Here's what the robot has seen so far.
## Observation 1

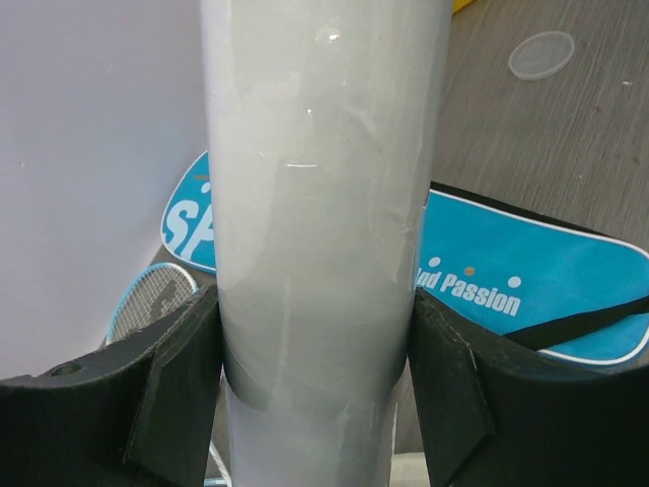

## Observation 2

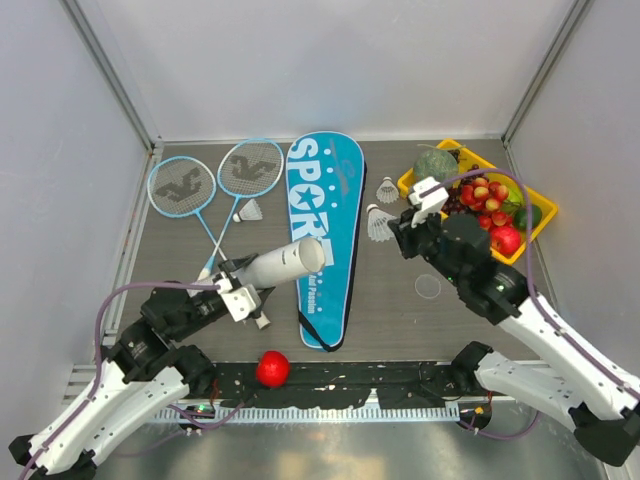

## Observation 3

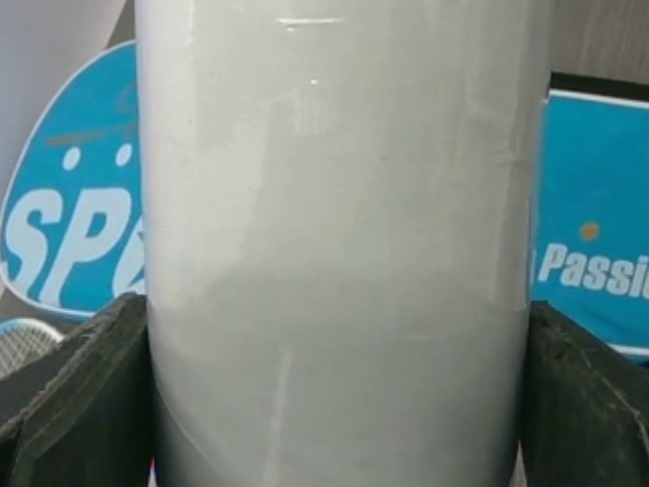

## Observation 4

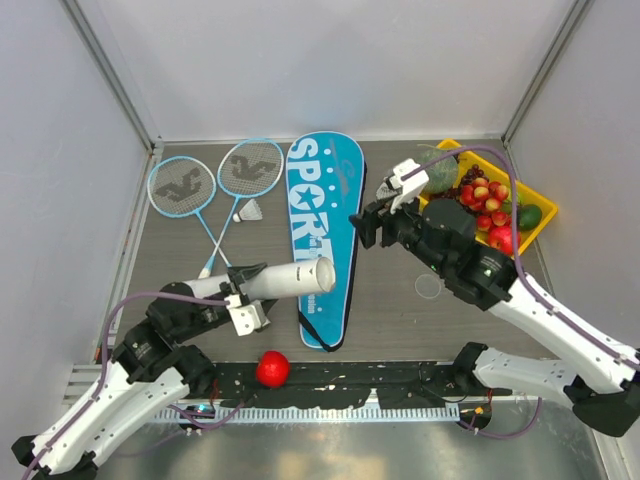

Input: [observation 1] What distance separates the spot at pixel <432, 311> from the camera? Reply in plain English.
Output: Roughly 11.3 centimetres from the viewpoint.
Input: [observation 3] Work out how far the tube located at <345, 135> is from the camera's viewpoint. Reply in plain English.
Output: Approximately 9.6 centimetres.
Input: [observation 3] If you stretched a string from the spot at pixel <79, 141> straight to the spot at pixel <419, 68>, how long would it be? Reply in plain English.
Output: Around 63.0 centimetres.
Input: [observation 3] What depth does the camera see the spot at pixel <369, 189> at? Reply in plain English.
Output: 9.8 centimetres from the camera.
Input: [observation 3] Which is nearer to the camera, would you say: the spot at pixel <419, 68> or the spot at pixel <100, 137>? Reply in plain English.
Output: I'd say the spot at pixel <419, 68>.
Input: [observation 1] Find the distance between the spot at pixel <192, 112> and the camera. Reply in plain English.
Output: 72.9 centimetres or so.
